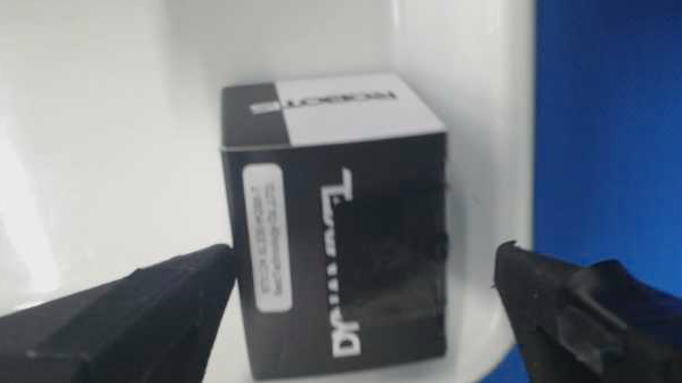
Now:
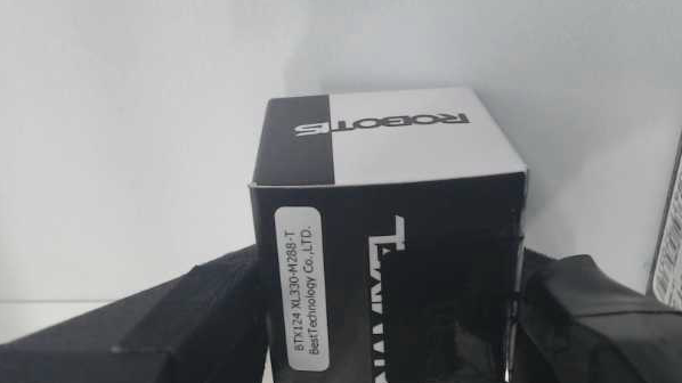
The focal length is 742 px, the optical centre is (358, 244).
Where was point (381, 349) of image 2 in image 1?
moved
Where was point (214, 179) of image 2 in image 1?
out of view
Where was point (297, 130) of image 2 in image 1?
moved
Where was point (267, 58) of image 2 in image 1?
out of view
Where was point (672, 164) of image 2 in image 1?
out of view
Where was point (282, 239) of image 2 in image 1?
moved
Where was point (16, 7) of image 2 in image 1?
out of view
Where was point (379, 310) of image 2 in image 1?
moved
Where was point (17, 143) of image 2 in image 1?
out of view
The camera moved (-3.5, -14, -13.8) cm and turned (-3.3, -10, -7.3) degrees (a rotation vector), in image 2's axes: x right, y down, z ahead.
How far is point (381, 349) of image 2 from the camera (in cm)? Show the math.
Match in image 1: it moved, so can't triangulate
Depth ≈ 13.5 cm
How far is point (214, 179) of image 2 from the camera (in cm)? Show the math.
Match in image 1: out of view, so can't triangulate
Depth ≈ 19.2 cm
